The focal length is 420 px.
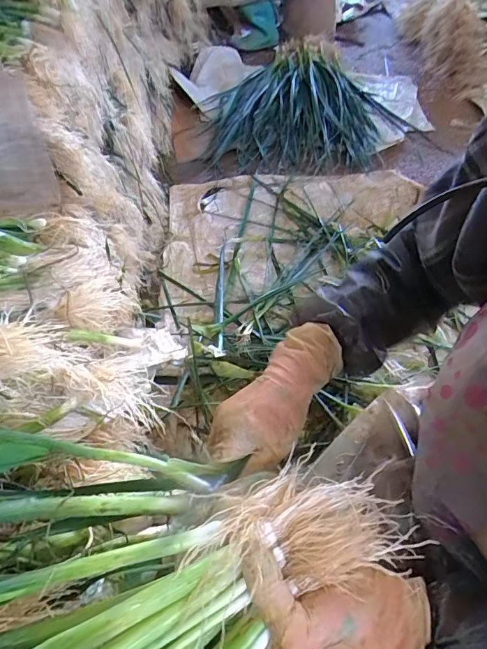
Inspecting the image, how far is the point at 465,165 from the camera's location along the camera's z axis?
0.28 meters

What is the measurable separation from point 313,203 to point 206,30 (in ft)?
3.84

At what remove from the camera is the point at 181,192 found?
1.27 metres

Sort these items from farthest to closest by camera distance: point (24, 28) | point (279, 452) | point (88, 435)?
point (24, 28) > point (88, 435) > point (279, 452)

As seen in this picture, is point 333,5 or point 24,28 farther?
point 333,5

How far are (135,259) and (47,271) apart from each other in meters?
0.42

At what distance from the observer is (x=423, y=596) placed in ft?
0.92

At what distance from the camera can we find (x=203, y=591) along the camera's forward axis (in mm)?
261

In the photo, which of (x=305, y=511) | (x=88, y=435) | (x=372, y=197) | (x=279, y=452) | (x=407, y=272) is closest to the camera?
(x=305, y=511)

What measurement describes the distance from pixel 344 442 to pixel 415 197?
3.063 ft

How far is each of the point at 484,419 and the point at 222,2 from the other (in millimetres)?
2189

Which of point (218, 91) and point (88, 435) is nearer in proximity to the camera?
point (88, 435)

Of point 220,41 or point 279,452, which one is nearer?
point 279,452

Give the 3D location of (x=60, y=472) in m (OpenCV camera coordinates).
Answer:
(-0.183, 0.148, 0.422)

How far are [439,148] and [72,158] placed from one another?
1.26m

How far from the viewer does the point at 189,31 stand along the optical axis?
5.263ft

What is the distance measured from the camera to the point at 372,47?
1.97 meters

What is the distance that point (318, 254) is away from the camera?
1.07 meters

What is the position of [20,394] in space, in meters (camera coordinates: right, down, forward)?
(-0.219, 0.069, 0.414)

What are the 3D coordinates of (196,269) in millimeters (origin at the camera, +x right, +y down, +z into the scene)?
(-120, -141, 1074)

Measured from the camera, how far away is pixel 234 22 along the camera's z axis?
1918mm

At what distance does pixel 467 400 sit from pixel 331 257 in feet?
2.72

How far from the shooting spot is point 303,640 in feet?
0.79
